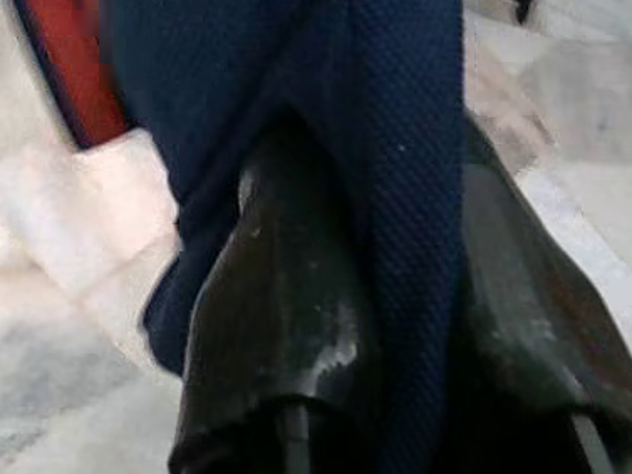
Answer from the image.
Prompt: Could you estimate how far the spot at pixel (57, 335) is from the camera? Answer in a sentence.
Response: In camera coordinates, the spot at pixel (57, 335) has a depth of 87.1 centimetres.

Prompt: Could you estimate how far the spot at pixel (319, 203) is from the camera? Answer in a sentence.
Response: In camera coordinates, the spot at pixel (319, 203) has a depth of 6.4 centimetres.

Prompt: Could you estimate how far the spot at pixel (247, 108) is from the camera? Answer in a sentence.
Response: In camera coordinates, the spot at pixel (247, 108) has a depth of 8.2 centimetres.

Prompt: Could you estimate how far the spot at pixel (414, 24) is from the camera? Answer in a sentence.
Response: In camera coordinates, the spot at pixel (414, 24) has a depth of 5.8 centimetres.

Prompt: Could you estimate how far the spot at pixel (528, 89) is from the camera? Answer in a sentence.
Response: In camera coordinates, the spot at pixel (528, 89) has a depth of 124.0 centimetres.

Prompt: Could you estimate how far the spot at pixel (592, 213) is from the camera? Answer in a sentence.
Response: In camera coordinates, the spot at pixel (592, 213) has a depth of 111.5 centimetres.

